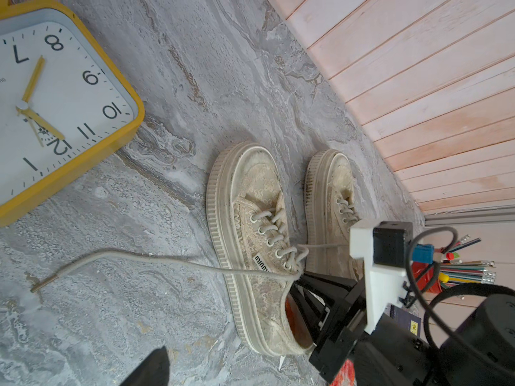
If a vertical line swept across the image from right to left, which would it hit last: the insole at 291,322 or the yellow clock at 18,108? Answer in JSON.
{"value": "the yellow clock"}

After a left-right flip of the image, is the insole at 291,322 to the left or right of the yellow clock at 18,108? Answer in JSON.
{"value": "left"}

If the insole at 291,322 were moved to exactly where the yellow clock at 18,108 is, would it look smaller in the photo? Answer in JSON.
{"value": "no"}

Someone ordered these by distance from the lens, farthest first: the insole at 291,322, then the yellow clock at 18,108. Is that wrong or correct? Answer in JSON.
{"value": "correct"}

